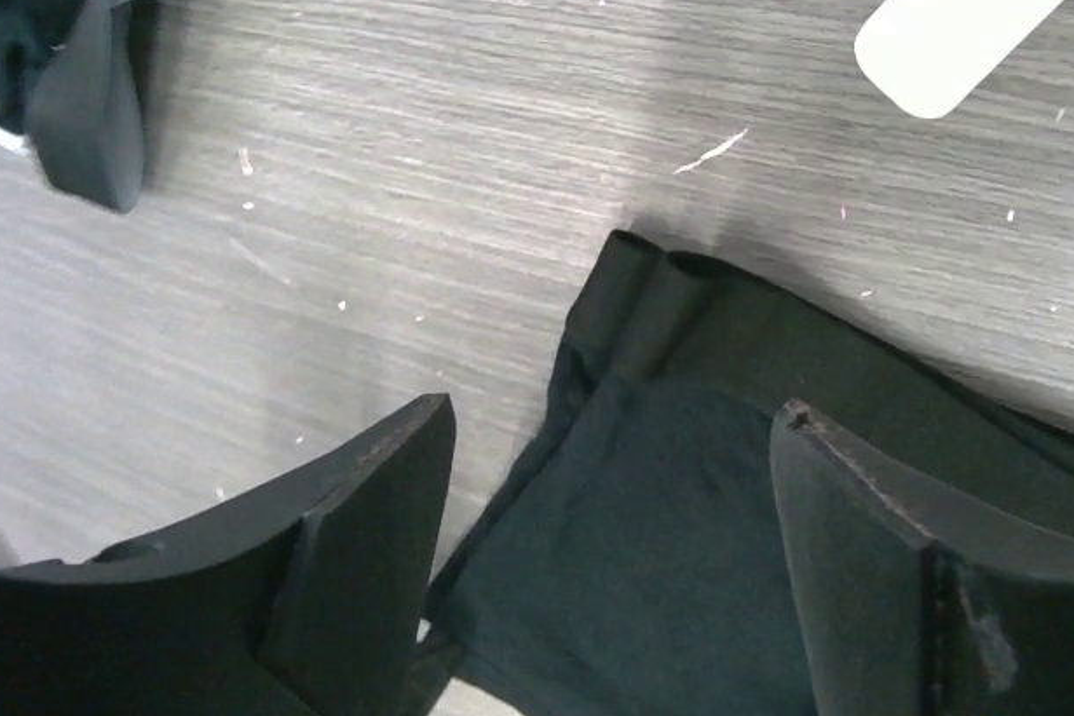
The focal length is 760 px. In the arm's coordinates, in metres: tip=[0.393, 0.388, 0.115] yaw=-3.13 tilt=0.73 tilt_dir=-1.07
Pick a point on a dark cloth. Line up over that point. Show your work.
Dark cloth: pixel (612, 605)
Spot straight below the gripper: (711, 325)
Gap right in the image ≈ -0.039 m
Gap up in the image ≈ -0.115 m
Image right, in the arm's axes = (cos(yaw), sin(yaw)) = (cos(-3.13), sin(-3.13)) = (-1.000, -0.012)
Image up, in the arm's axes = (-sin(yaw), cos(yaw)) = (0.012, -1.000)
Move = gap right × image right + gap up × image up = -0.039 × (-1.000, -0.012) + (-0.115) × (0.012, -1.000) = (0.038, 0.115) m
New position = tip + move = (0.393, 0.388) + (0.038, 0.115) = (0.431, 0.503) m
Distance to move = √(0.038² + 0.115²) = 0.121 m
Lined up before the move (within 0.02 m)? 0.121 ≥ 0.02, so no
